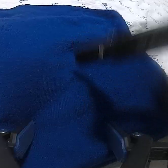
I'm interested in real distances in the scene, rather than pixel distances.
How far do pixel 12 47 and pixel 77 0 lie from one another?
274 millimetres

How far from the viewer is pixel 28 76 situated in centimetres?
16.9

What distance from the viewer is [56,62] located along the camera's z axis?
19.1cm

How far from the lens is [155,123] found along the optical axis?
0.17 m

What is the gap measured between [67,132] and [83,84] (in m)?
0.06

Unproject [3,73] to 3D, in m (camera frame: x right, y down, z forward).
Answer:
(-0.076, -0.010, 0.165)

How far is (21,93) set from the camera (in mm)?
157

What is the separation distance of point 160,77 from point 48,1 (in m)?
0.28

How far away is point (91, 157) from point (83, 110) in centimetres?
4.5

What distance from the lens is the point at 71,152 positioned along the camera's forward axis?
13.4 centimetres

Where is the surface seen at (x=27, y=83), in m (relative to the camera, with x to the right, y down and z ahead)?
(-0.051, 0.000, 0.165)

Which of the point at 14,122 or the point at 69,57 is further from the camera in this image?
the point at 69,57

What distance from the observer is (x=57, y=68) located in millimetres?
186

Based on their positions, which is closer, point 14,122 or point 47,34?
point 14,122

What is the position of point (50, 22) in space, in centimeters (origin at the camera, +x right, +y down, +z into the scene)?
(-4.5, -8.2, 23.9)

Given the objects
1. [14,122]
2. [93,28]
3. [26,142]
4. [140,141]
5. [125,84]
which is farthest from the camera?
[93,28]

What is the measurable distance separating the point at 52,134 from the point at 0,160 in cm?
7.2

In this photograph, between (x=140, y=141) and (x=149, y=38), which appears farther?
(x=149, y=38)

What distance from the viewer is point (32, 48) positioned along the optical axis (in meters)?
0.19

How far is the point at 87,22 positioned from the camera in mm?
266

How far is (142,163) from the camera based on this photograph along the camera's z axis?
72 millimetres

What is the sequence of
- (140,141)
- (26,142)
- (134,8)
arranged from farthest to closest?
1. (134,8)
2. (26,142)
3. (140,141)

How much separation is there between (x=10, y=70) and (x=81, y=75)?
71 millimetres
